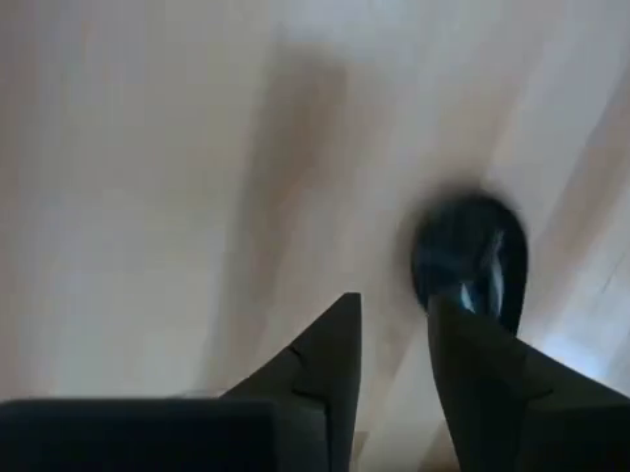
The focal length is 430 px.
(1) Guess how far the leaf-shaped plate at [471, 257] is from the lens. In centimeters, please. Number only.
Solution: 14.9
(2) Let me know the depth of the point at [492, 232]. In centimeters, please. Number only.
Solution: 14.9
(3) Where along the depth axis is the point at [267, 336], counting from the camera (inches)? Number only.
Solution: 6.1
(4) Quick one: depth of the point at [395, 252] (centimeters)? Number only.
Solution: 15.6
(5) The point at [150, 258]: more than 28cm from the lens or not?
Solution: no
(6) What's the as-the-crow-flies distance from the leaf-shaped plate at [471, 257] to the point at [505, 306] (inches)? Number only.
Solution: 1.1
